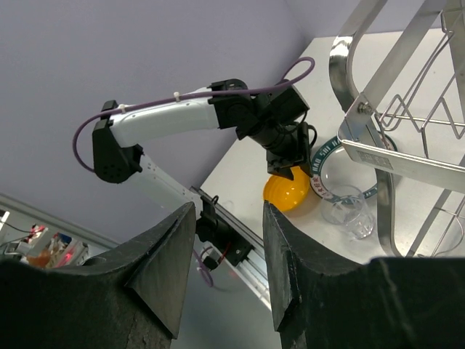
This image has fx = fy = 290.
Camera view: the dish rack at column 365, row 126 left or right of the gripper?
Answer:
Right.
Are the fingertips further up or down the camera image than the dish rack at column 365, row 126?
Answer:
Down.
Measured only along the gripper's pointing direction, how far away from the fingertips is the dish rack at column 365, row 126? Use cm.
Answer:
Approx. 13.0 cm.
